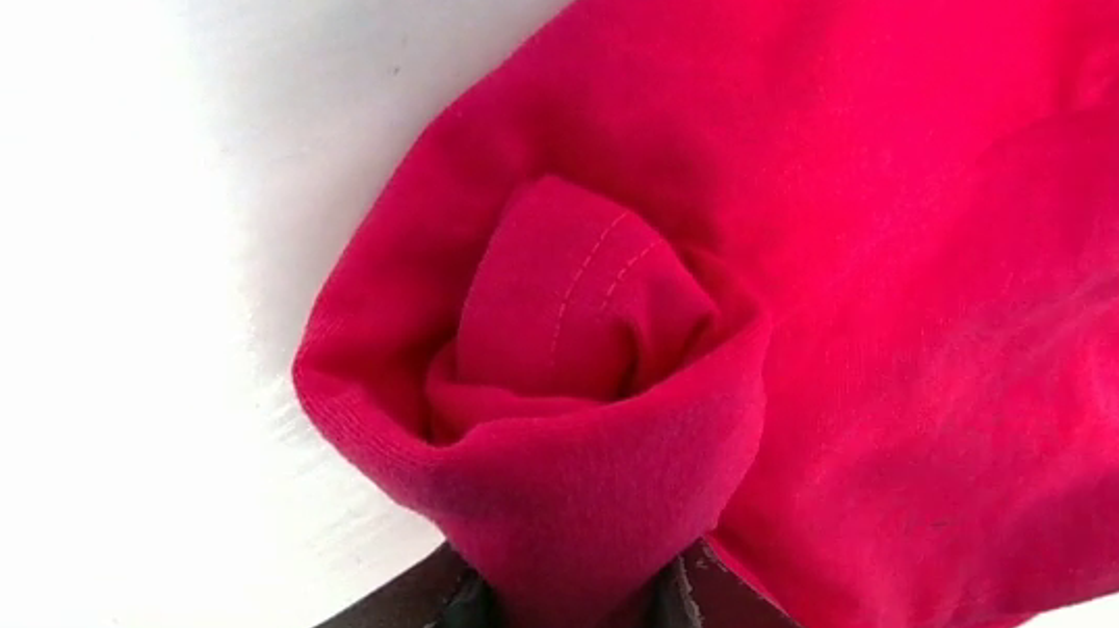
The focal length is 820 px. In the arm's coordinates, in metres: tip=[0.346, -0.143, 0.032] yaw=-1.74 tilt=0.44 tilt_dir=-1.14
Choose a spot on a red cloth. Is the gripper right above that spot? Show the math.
Red cloth: at (803, 263)
Where the gripper would land: (590, 511)
Error right in the picture ~ 0.048 m
Error up in the picture ~ 0.036 m
Picture right, in the arm's axes = (cos(yaw), sin(yaw)) = (cos(-1.74), sin(-1.74)) = (-0.168, -0.986)
Picture up, in the arm's axes = (-sin(yaw), cos(yaw)) = (0.986, -0.168)
Move = error right * picture right + error up * picture up = 0.048 * (-0.168, -0.986) + 0.036 * (0.986, -0.168) = (0.027, -0.053) m
Goal = tip + move = (0.346, -0.143) + (0.027, -0.053) = (0.373, -0.196) m
Length of the move = sqrt(0.027**2 + (-0.053)**2) = 0.059 m
Lined up (within 0.02 m)? 0.059 >= 0.02, so no
